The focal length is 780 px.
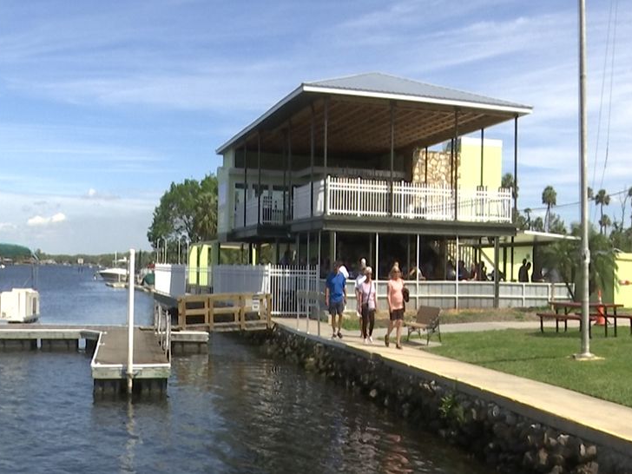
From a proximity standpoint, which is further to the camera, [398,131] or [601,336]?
[398,131]

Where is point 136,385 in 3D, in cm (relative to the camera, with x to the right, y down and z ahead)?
(-387, 322, 1668)

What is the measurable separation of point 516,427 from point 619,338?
812 cm

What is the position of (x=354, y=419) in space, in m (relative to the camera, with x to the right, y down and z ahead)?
(0.73, 3.45, 14.73)

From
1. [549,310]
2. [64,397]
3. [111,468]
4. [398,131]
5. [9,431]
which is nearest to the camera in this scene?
[111,468]

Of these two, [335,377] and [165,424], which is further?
[335,377]

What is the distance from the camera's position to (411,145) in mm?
35307

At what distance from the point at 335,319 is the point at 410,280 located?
14.4ft

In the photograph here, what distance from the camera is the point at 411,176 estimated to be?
35.3 metres

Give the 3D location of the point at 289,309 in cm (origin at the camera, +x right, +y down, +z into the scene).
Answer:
(-95, 259, 2775)

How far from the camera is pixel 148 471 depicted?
11126mm

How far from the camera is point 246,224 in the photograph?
35.4 metres

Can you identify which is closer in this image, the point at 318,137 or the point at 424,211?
the point at 424,211

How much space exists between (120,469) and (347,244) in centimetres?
2046

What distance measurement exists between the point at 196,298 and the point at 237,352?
226 centimetres

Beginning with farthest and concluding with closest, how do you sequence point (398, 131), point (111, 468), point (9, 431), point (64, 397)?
point (398, 131) > point (64, 397) > point (9, 431) > point (111, 468)

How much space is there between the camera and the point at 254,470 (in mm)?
11269

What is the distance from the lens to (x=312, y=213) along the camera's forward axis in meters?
26.4

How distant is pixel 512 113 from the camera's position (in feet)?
89.7

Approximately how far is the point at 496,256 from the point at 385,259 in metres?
4.60

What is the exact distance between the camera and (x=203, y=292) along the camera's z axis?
38174 mm

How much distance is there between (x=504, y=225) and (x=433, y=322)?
10.1 m

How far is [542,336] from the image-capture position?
18777mm
